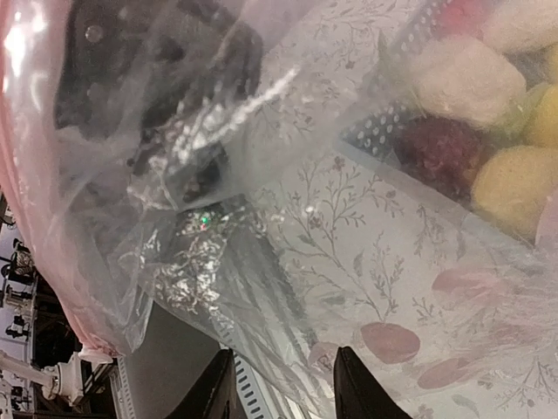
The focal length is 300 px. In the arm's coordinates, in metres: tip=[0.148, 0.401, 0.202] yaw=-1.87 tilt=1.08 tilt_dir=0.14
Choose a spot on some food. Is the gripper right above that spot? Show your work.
Food: at (514, 183)
Where the gripper would land: (423, 341)
Gap right in the image ≈ 0.107 m
Gap up in the image ≈ 0.090 m
Image right, in the arm's axes = (cos(yaw), sin(yaw)) = (cos(-1.87), sin(-1.87)) = (-0.295, -0.956)
Image up, in the arm's axes = (-sin(yaw), cos(yaw)) = (0.956, -0.295)
Move = gap right · image right + gap up · image up = 0.107 · (-0.295, -0.956) + 0.090 · (0.956, -0.295) = (0.054, -0.129) m
Target = tip + move = (0.148, 0.401) + (0.054, -0.129) = (0.202, 0.272) m
Distance to move = √(0.054² + (-0.129)²) = 0.140 m
Lined up (within 0.02 m)? 0.140 ≥ 0.02, so no
